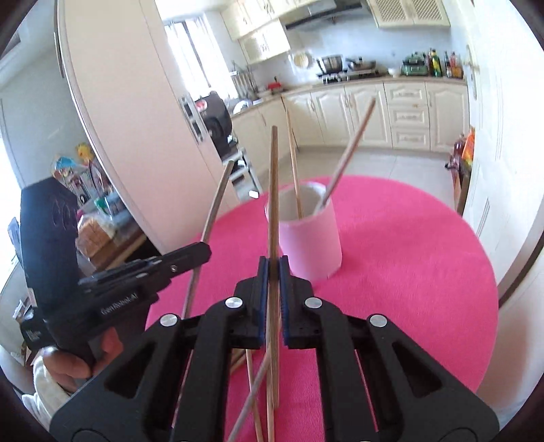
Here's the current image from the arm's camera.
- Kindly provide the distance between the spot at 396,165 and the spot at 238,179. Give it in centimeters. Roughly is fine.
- 144 centimeters
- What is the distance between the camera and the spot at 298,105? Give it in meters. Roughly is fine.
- 2.15 meters
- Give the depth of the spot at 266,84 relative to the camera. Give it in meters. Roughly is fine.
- 2.63 meters
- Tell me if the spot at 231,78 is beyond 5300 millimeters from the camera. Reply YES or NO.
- NO
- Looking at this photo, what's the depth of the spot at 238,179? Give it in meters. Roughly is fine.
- 1.12 meters
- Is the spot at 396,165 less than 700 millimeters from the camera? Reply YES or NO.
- NO
